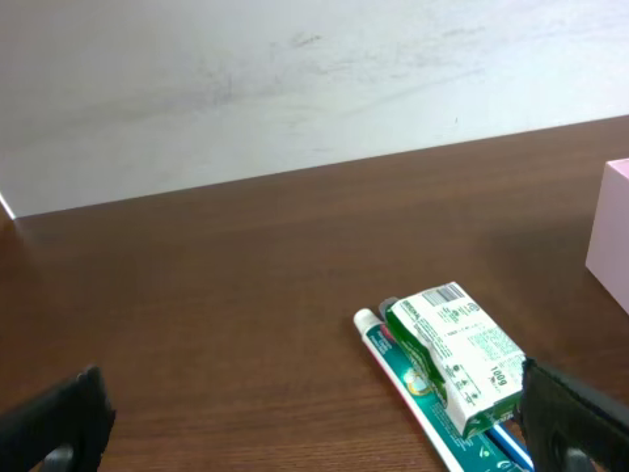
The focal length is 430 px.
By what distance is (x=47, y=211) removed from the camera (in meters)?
0.686

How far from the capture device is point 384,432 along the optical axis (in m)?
0.261

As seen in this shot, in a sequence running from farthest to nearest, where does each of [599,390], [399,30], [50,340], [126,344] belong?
[399,30] > [50,340] > [126,344] > [599,390]

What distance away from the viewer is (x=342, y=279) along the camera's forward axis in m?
0.394

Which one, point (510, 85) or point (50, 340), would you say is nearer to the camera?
point (50, 340)

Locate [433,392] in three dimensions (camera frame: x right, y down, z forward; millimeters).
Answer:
(72, 95, 255)

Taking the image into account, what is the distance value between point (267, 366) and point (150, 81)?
0.435 m

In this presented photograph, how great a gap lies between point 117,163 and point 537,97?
604mm

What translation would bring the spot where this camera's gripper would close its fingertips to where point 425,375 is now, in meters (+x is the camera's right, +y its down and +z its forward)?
(0.068, 0.051, 0.164)

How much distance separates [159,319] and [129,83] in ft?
1.145

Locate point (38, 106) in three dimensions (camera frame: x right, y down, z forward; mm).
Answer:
(-386, -180, 593)

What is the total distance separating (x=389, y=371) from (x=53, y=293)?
0.393 metres

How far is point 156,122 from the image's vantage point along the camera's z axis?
1.970ft

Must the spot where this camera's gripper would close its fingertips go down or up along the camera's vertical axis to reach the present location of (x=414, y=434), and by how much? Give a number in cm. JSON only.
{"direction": "down", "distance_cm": 8.6}

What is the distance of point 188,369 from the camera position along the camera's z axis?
337 mm

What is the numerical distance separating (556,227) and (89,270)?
50.5cm

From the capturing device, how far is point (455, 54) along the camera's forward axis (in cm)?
54.0

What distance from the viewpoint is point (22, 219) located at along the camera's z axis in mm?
680

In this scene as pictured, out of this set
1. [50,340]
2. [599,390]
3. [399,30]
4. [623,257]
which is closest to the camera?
[599,390]

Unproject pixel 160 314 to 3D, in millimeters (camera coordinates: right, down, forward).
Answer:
(-146, 74, 405)

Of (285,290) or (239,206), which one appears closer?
(285,290)

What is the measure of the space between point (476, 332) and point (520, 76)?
0.436 metres

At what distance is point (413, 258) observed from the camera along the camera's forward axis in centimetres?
40.0

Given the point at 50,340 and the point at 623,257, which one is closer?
the point at 623,257

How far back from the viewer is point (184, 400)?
12.25 inches

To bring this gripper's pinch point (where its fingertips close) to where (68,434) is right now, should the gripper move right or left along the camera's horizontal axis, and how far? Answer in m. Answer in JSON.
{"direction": "left", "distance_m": 0.046}

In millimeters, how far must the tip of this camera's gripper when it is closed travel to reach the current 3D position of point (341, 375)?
219
